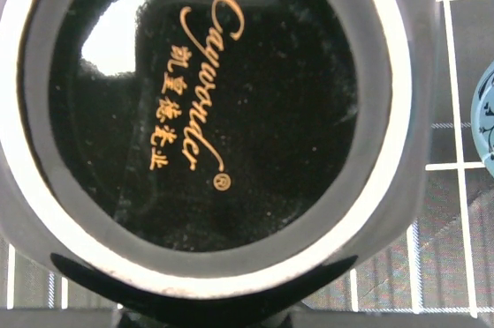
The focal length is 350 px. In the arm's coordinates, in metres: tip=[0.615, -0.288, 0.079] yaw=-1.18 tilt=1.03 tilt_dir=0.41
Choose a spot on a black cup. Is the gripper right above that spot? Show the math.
Black cup: at (205, 130)
Going straight down, the gripper lands at: (215, 254)
Offset right in the image ~ 0.000 m
Offset up in the image ~ 0.025 m
Image right, in the arm's axes = (cos(yaw), sin(yaw)) = (cos(-1.18), sin(-1.18)) = (0.381, -0.925)
Image up, in the arm's axes = (-sin(yaw), cos(yaw)) = (0.925, 0.381)
Move = offset right * image right + offset up * image up = 0.000 * (0.381, -0.925) + 0.025 * (0.925, 0.381) = (0.023, 0.010) m
Goal = tip + move = (0.615, -0.288) + (0.023, 0.010) = (0.638, -0.278) m
Length of the move = sqrt(0.023**2 + 0.010**2) = 0.025 m
Lined up (within 0.02 m)? 0.025 >= 0.02, so no
